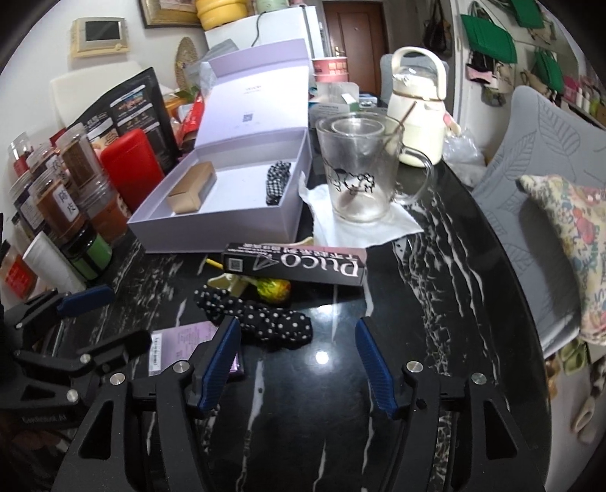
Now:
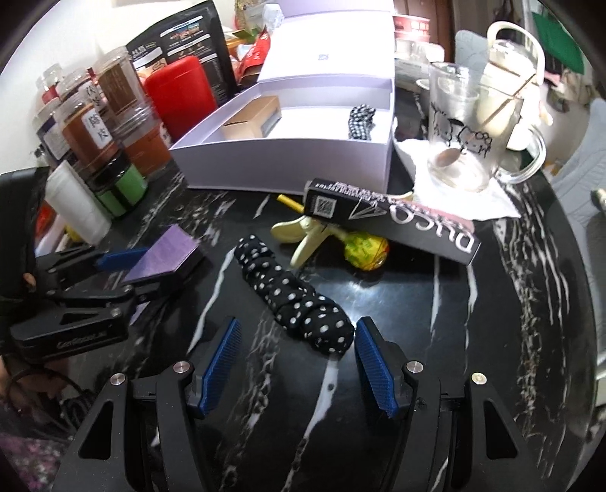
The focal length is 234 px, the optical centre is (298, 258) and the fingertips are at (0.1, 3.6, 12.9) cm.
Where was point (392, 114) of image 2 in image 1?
[300, 168]
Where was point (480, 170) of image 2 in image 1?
[375, 202]
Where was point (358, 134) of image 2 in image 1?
[272, 193]
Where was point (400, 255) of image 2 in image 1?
[304, 288]
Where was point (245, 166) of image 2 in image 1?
[186, 234]
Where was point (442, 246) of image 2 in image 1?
[331, 276]
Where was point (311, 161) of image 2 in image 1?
[234, 225]
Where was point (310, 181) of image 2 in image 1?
[227, 245]
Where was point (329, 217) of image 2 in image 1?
[240, 271]
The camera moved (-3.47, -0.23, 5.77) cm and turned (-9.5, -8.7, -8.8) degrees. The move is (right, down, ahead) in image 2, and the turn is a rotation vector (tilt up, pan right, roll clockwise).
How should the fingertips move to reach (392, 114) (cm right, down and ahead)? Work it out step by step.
Match in image 1: (300, 168)
Lens distortion: too large to triangulate
Depth by eye: about 16.3 cm
Right of the camera: about 8.2 cm
Down from the camera: about -12.6 cm
From the fingertips = (right, down, depth) - fingertips = (8.2, -12.6, 16.3) - (0.1, 3.6, 12.9) = (8.1, -16.2, 3.4) cm
Between the fingers? no
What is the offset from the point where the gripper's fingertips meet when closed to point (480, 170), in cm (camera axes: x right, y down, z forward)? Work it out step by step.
Match in image 1: (375, 202)
Lens distortion: too large to triangulate
Depth by eye: about 14.1 cm
Right of the camera: about 15.3 cm
Down from the camera: about -7.4 cm
From the fingertips = (right, down, depth) - fingertips = (15.3, -7.4, 14.1) - (0.1, 3.6, 12.9) = (15.2, -11.0, 1.2) cm
Between the fingers? no
